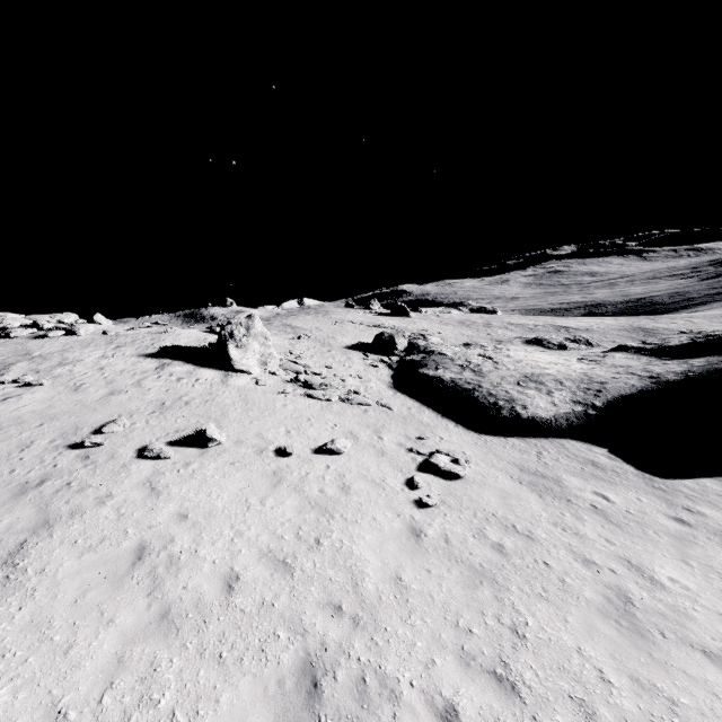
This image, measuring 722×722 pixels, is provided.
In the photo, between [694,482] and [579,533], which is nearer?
[579,533]

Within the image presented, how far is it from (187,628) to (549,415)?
53.4ft

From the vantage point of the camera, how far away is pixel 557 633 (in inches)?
249

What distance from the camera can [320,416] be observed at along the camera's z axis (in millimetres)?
15695

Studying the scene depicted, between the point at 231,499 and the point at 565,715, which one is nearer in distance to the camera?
the point at 565,715

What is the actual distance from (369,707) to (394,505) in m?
5.09

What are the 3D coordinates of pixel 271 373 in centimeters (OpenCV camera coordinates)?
(-499, 72, 2009)

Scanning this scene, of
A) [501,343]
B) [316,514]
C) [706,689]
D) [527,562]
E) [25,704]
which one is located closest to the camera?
[25,704]

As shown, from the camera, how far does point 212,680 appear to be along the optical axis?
5.20 meters

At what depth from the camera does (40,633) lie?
18.5ft

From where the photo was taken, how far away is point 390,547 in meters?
8.34

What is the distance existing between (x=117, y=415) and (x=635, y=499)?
1766 centimetres

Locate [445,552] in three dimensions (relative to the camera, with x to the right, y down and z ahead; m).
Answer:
(1.93, 4.40, 8.30)

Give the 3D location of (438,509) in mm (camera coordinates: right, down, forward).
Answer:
(2159, 4145, 10086)

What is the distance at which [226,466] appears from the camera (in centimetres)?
1082

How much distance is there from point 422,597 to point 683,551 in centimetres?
688

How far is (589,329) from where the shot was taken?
47812mm

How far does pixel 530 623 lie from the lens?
651 cm

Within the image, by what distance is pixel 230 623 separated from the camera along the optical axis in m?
6.06

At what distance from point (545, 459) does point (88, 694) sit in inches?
563

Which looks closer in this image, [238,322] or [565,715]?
[565,715]

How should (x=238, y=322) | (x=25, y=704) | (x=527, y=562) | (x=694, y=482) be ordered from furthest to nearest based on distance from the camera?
1. (x=238, y=322)
2. (x=694, y=482)
3. (x=527, y=562)
4. (x=25, y=704)

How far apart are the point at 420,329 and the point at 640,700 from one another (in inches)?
1721
